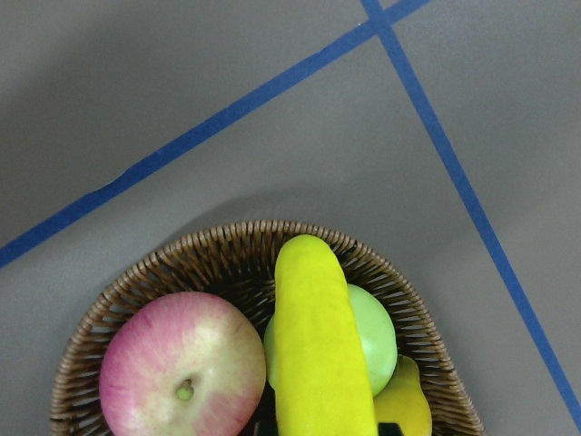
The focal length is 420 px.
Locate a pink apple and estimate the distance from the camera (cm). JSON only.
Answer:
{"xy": [182, 364], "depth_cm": 19.5}

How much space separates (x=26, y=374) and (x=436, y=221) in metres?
0.286

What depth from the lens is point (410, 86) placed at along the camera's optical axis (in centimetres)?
27.2

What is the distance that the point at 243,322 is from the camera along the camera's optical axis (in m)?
0.213

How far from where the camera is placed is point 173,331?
196mm

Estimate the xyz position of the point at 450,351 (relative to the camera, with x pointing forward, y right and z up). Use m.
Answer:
(0.308, 0.118, -0.100)

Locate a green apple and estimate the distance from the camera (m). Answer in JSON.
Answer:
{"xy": [380, 335], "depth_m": 0.223}

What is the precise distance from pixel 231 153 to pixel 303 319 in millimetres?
128

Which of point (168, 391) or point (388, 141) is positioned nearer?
point (168, 391)

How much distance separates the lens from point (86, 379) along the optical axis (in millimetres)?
226

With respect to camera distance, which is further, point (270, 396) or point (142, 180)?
point (142, 180)

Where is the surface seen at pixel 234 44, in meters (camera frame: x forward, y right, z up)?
(0.252, -0.034, 0.104)

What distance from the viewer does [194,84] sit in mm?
252

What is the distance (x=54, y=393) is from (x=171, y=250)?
9.4cm

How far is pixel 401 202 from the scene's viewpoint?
0.284 m

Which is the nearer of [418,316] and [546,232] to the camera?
[418,316]

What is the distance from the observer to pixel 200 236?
0.739 feet

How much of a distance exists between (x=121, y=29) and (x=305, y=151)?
0.129 meters

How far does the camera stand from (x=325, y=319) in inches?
6.76
